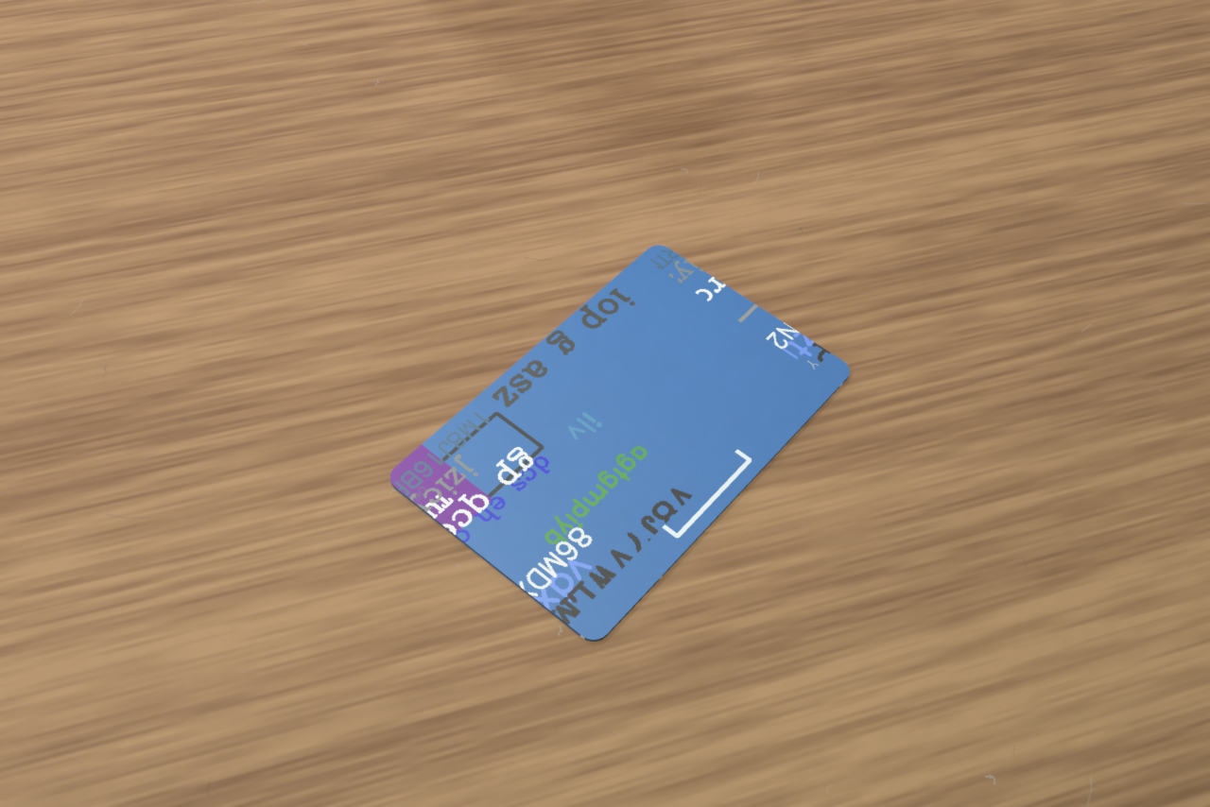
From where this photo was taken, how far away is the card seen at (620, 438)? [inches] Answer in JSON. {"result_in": 10.4}
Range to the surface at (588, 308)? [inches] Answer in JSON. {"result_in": 11.1}
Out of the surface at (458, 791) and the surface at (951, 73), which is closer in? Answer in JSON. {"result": "surface at (458, 791)"}
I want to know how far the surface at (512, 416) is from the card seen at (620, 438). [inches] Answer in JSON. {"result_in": 0.9}
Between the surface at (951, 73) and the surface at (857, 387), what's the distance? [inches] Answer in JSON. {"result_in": 4.3}
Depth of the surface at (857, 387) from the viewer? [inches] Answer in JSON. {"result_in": 10.9}
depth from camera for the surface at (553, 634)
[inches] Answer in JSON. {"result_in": 9.4}
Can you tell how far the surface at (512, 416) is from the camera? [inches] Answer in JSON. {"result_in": 10.4}
